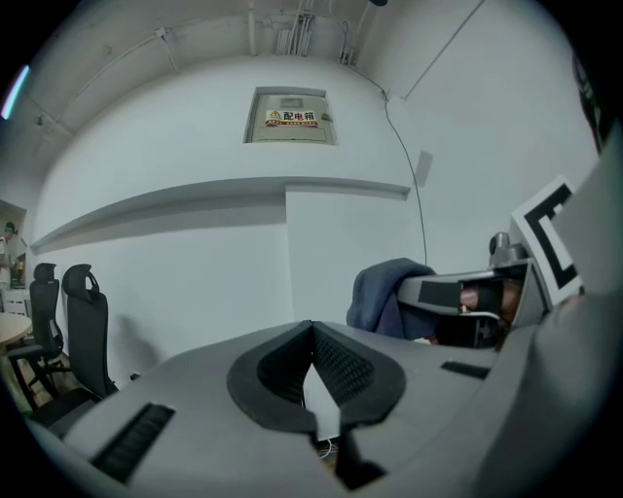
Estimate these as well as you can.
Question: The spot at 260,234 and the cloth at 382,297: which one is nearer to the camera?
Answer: The cloth at 382,297

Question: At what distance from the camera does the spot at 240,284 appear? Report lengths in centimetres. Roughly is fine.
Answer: 64cm

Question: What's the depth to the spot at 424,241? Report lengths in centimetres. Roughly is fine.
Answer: 69cm

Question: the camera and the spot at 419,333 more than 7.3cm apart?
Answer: Yes

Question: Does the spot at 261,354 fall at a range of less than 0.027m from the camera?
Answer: No

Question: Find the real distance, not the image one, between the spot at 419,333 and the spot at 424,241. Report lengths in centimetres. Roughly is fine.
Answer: 78cm

